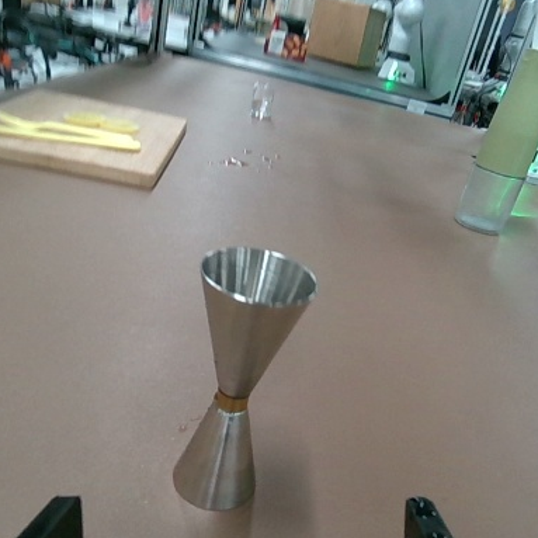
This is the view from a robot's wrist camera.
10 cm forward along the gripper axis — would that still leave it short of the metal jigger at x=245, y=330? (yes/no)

no

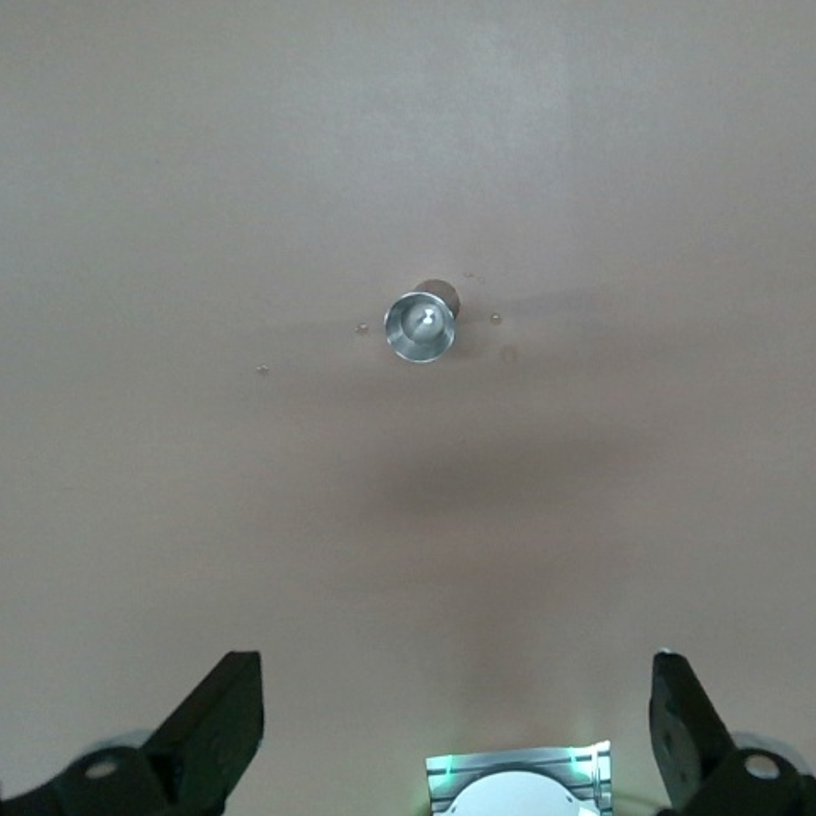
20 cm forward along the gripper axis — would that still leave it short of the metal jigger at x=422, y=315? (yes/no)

yes

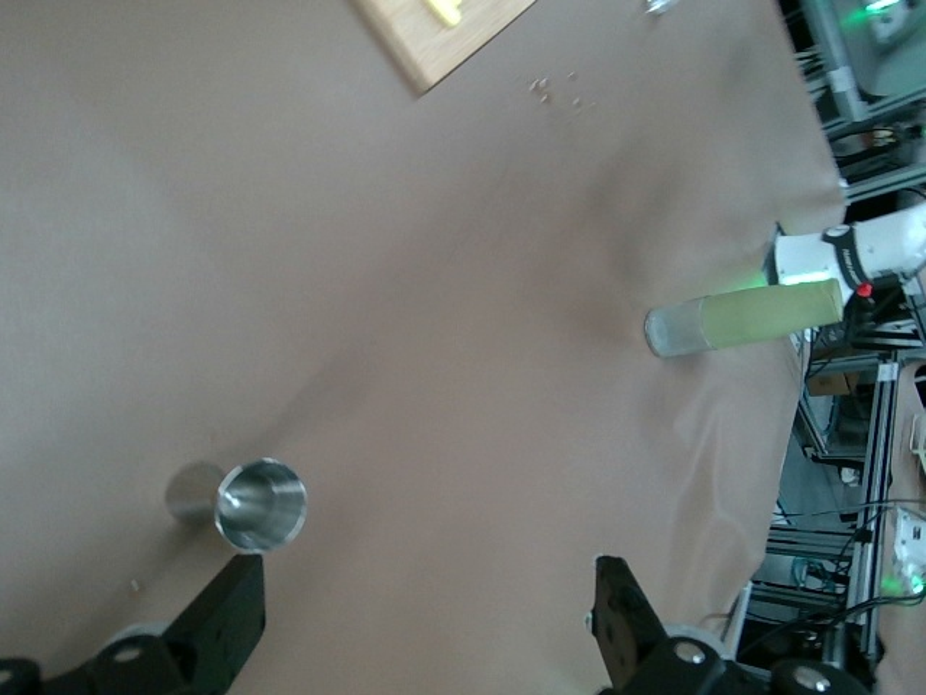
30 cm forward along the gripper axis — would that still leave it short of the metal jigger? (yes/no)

no

